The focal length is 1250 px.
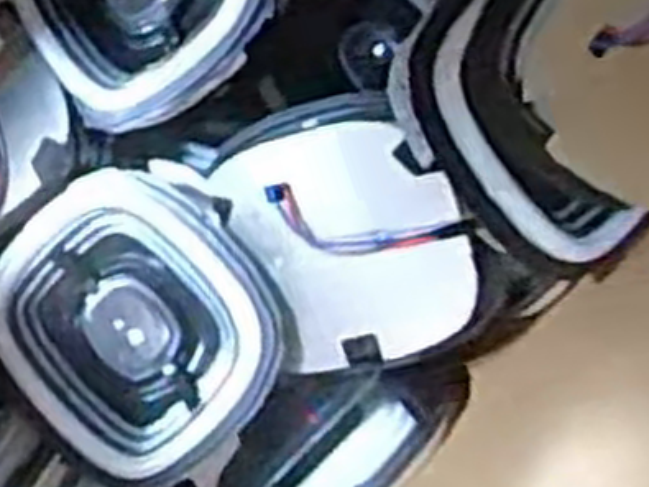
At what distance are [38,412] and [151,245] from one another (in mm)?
100

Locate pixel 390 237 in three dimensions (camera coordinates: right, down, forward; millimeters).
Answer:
(28, -3, 591)

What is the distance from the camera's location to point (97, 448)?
1.990 ft

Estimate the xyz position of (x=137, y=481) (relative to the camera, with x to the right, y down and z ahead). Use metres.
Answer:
(-0.091, 0.115, 0.615)

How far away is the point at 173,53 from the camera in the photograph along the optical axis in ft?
2.018

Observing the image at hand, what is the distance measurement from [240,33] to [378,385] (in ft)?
0.613

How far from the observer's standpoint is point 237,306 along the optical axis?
598 mm

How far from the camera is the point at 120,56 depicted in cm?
61.8

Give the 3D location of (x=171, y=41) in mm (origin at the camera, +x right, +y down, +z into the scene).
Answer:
(-75, -99, 615)

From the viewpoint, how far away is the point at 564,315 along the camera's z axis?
665 mm

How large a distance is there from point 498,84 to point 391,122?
2.05 inches

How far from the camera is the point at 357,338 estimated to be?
0.601 m

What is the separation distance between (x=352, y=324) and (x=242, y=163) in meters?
0.092

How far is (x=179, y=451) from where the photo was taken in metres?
0.601

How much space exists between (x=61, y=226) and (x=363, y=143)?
15.5cm

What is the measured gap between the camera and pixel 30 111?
600 mm

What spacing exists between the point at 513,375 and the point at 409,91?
192mm

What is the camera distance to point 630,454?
1.522 ft
